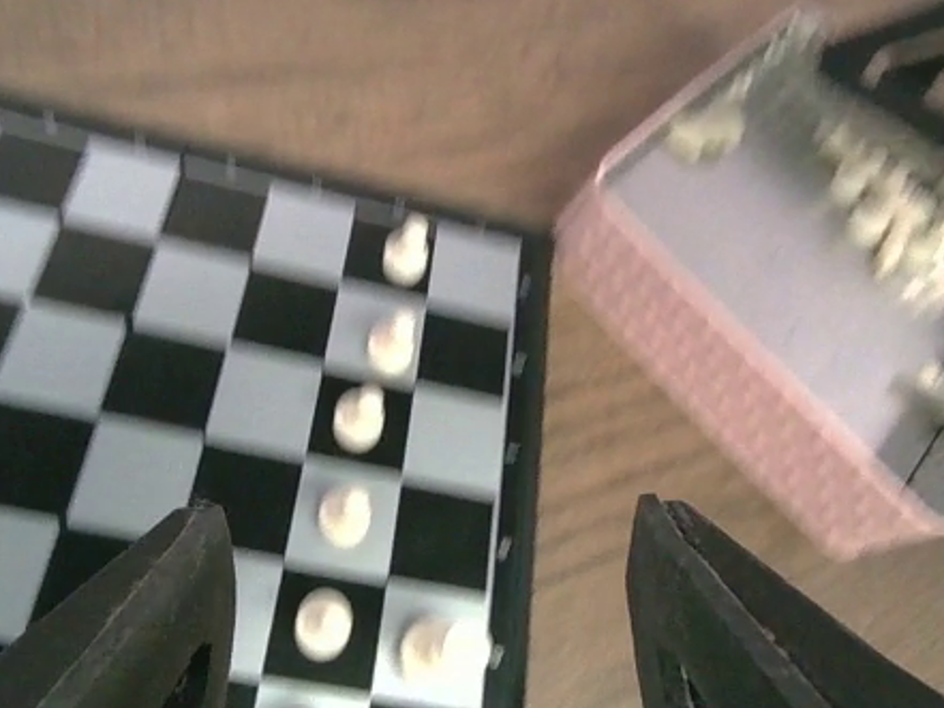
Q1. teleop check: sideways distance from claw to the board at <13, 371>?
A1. Left by 126mm.

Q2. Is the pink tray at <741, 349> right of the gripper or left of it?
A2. Right.

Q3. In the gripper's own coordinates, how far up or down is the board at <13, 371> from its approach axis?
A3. Down by 68mm.

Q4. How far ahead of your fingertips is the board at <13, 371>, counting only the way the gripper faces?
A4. About 142mm.

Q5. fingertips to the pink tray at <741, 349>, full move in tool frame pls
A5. Right by 107mm, down by 81mm, forward by 175mm.

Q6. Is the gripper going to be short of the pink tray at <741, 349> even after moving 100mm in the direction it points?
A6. Yes.

